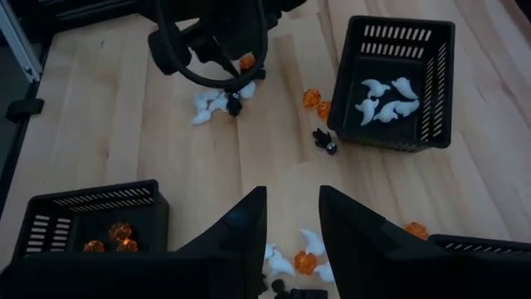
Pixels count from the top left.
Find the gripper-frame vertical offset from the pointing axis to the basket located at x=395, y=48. Up by 5.6 centimetres
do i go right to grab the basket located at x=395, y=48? Yes
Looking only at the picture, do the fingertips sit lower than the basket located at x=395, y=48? Yes
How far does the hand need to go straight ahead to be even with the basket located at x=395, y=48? 26.7 centimetres
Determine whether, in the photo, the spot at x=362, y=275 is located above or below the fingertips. Below
